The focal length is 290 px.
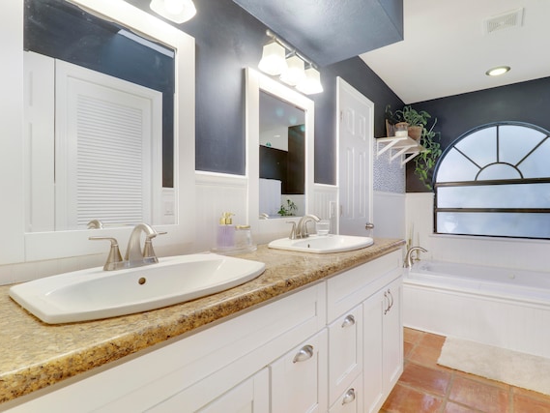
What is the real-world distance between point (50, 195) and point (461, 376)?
8.04 feet

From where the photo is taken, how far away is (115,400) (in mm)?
504

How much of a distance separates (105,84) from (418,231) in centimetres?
369

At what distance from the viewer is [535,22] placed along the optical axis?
2.03m

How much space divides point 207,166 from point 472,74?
3.04 metres

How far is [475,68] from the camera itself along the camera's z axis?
9.03ft

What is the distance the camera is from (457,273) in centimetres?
316

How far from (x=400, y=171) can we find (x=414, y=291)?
5.39ft

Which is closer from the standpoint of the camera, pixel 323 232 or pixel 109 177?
pixel 109 177

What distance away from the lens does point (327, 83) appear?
2.21m

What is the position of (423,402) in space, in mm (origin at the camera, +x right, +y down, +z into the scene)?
(872, 1146, 1654)

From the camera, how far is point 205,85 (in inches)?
53.7

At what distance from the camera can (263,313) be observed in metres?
0.79

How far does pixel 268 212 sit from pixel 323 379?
2.96 ft

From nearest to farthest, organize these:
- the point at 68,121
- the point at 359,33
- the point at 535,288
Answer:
the point at 68,121, the point at 359,33, the point at 535,288

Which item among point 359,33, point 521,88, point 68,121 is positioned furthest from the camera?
point 521,88

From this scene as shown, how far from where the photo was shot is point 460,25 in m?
2.11

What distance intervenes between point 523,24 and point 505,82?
1.22m

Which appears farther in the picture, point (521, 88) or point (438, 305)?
point (521, 88)

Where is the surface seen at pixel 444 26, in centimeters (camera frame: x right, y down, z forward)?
(128, -136, 214)

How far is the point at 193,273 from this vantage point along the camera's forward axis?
993mm

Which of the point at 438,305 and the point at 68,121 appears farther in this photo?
the point at 438,305

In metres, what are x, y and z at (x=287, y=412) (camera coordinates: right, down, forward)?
(0.04, 0.61, 0.86)
